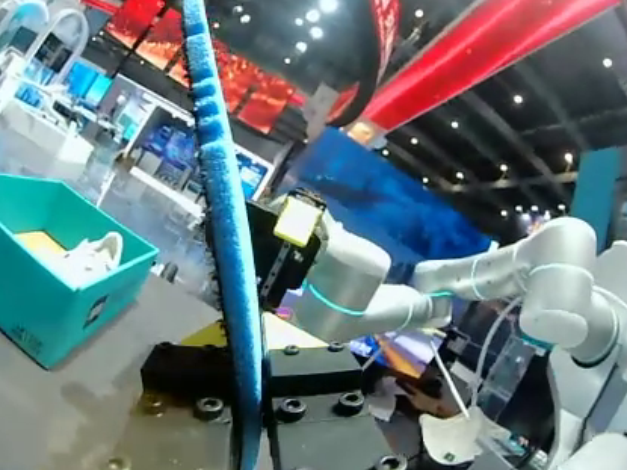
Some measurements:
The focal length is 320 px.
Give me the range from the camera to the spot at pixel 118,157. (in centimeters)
about 608.1 centimeters
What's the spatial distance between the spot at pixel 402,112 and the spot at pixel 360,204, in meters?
about 4.592 meters
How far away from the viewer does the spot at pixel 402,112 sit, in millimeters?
about 6000 millimeters
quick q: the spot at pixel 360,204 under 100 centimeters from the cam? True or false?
false
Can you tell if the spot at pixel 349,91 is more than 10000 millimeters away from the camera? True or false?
false
